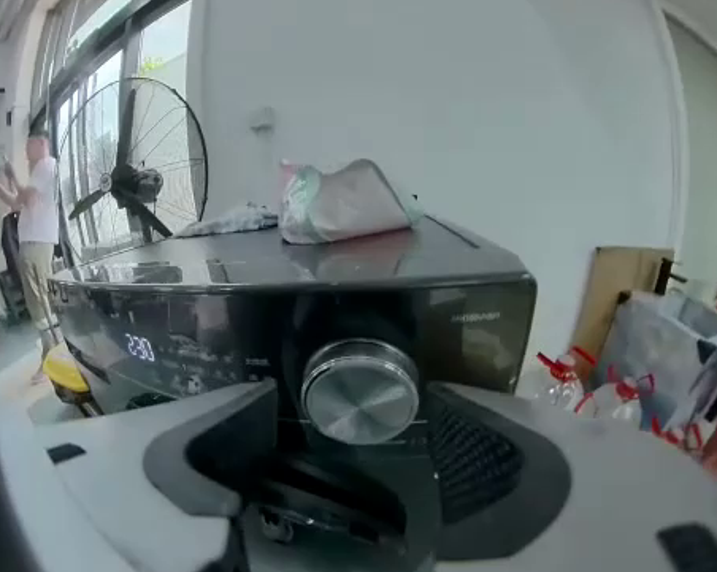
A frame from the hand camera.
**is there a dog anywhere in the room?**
no, there's no dog in view.

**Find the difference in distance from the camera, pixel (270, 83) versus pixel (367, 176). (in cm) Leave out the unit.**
62.3

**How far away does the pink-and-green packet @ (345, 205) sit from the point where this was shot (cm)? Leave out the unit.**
27.5

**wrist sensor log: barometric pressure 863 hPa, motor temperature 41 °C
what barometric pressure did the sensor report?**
863 hPa

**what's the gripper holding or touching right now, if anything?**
its jaws are around the round silver knob on the front of the black machine, though it's hard to tell if they're touching it.

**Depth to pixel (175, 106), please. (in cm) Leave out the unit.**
87.6

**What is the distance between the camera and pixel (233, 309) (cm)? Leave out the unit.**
12.1

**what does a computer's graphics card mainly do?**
it renders the images that get shown on the screen.

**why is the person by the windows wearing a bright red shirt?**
the shirt is actually white.

